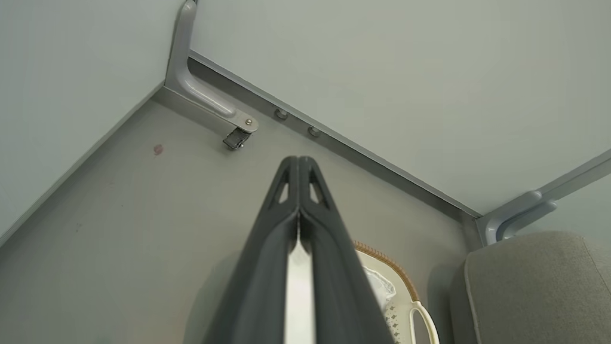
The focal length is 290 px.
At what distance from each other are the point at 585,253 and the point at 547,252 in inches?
2.08

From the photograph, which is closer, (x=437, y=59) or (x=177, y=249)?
(x=177, y=249)

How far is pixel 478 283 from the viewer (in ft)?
1.96

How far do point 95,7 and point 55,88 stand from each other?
91 millimetres

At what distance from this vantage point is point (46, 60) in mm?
237

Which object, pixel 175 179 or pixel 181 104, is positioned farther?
pixel 181 104

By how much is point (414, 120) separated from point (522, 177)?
0.34m

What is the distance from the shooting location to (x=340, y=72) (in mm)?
626

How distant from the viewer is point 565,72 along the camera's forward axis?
54.8 centimetres

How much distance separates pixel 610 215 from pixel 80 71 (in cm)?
120.9

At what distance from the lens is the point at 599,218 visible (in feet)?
2.65

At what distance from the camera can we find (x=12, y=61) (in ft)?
0.67

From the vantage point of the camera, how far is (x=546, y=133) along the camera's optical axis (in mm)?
653

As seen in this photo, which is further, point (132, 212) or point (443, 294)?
point (443, 294)

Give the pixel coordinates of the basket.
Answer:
(421, 326)

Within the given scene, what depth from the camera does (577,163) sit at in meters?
0.69

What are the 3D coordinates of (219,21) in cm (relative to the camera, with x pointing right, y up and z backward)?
(-18.1, 32.0, -58.3)

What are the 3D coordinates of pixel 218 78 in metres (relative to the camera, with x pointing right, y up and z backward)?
(-0.220, 0.239, -0.716)
